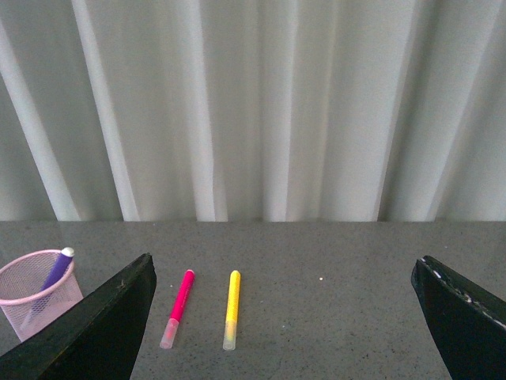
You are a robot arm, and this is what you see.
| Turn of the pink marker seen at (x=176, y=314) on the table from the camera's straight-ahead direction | 5° |
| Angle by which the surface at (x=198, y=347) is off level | 0° |
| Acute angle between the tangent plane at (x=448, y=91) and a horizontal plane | 86° |
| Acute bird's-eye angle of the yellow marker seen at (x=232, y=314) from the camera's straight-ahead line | 2° |
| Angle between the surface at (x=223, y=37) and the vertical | 2° |
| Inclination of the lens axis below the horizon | 27° |
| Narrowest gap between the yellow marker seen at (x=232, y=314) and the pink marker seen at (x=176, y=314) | 57 millimetres |
